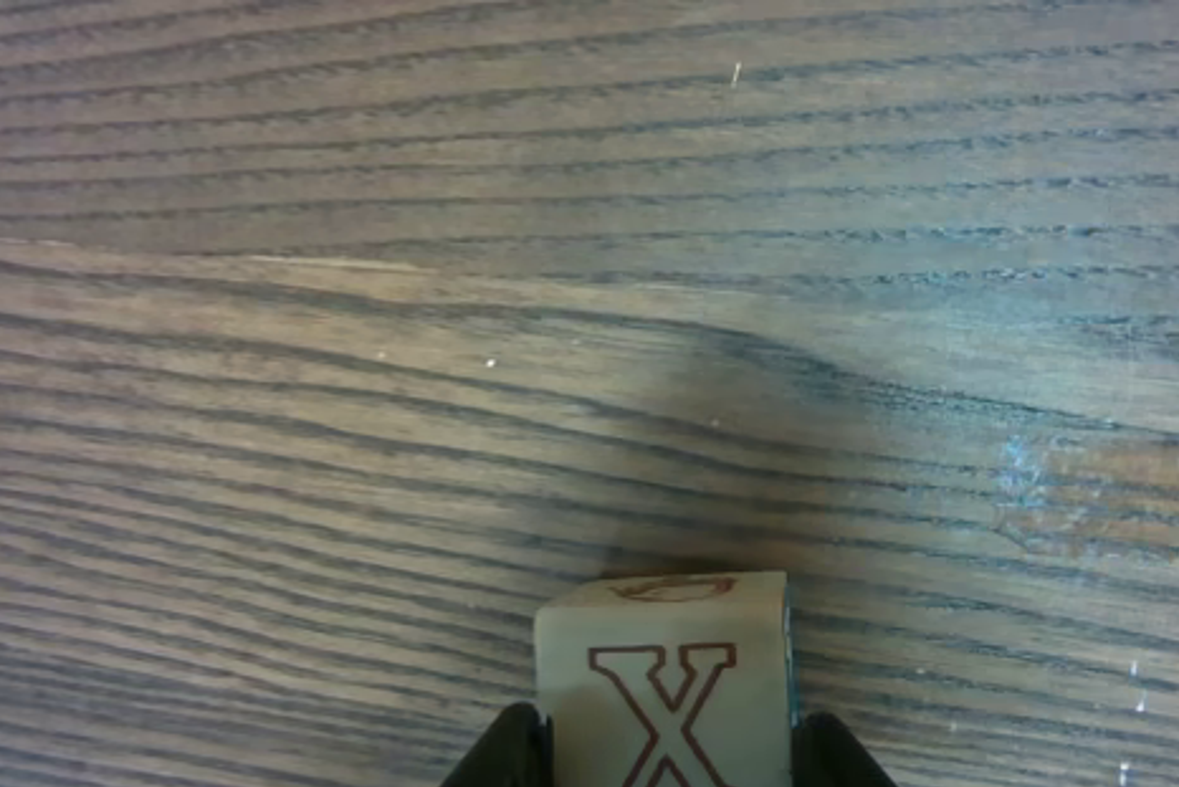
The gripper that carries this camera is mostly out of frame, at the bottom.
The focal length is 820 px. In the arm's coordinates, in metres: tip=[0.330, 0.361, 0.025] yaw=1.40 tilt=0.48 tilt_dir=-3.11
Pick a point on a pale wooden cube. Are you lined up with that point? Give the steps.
Pale wooden cube: at (661, 649)
Spot straight below the gripper: (694, 753)
Offset right in the image: about -0.004 m
Offset up in the image: about 0.012 m
Image right, in the arm's axes = (cos(yaw), sin(yaw)) = (cos(1.40), sin(1.40)) = (0.170, 0.985)
Image up, in the arm's axes = (-sin(yaw), cos(yaw)) = (-0.985, 0.170)
Move = offset right * image right + offset up * image up = -0.004 * (0.170, 0.985) + 0.012 * (-0.985, 0.170) = (-0.013, -0.002) m
New position = tip + move = (0.330, 0.361) + (-0.013, -0.002) = (0.317, 0.359) m
Length of the move = sqrt((-0.013)^2 + (-0.002)^2) = 0.013 m
Lined up (within 0.02 m)? 0.013 < 0.02, so yes
